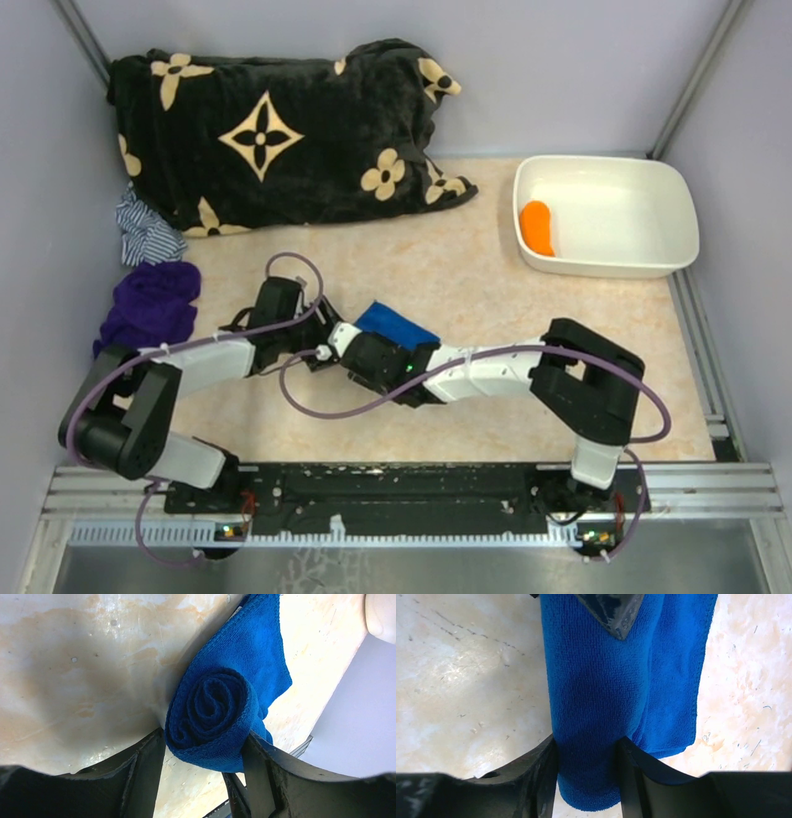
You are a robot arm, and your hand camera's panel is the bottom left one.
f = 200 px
The side offset from the fingertips to the blue towel at pixel [212, 711] works out to 8 millimeters right.
